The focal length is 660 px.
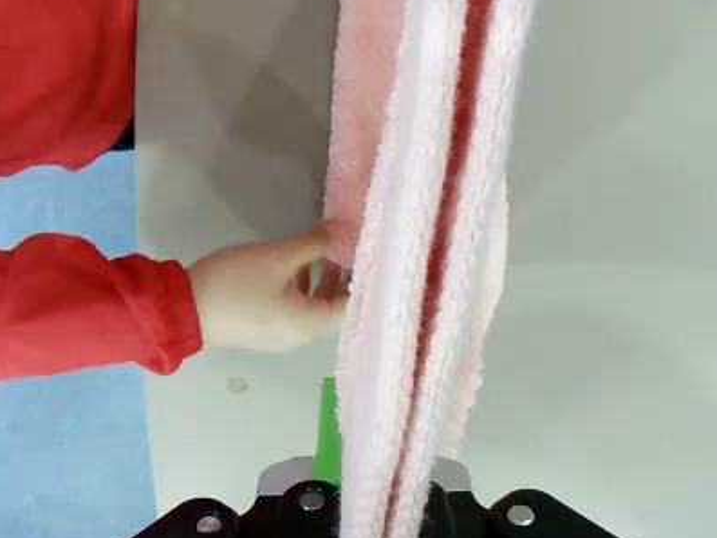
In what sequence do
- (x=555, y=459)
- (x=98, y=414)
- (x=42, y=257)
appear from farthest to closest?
1. (x=98, y=414)
2. (x=555, y=459)
3. (x=42, y=257)

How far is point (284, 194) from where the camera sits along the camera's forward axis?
1.737ft

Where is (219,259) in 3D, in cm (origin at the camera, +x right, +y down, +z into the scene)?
(-9.1, -0.6, 42.3)

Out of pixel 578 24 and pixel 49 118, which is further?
pixel 49 118

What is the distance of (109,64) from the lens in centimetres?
51.9

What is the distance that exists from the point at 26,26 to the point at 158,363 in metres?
0.26

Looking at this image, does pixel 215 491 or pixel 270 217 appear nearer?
pixel 270 217

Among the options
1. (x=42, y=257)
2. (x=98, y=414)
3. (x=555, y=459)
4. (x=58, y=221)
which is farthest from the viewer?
(x=98, y=414)

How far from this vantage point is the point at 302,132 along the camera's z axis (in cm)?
50.9

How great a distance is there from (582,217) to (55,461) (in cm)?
201.1

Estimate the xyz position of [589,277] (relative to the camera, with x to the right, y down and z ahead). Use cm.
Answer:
(17.9, 0.7, 48.8)

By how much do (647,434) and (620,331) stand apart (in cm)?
10.2

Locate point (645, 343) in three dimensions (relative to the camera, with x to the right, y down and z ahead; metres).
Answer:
(0.231, 0.062, 0.492)

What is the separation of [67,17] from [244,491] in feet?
1.55

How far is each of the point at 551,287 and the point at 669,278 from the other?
0.10 m

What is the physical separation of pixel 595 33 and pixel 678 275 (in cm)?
19.6

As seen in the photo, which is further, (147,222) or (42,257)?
(147,222)

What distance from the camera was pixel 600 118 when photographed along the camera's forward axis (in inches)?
17.78

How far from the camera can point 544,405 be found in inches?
20.80

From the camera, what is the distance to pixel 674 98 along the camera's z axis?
43.2 centimetres

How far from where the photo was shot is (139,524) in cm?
193.9

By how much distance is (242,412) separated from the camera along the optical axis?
60.4 cm

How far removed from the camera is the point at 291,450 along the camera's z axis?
0.60 m
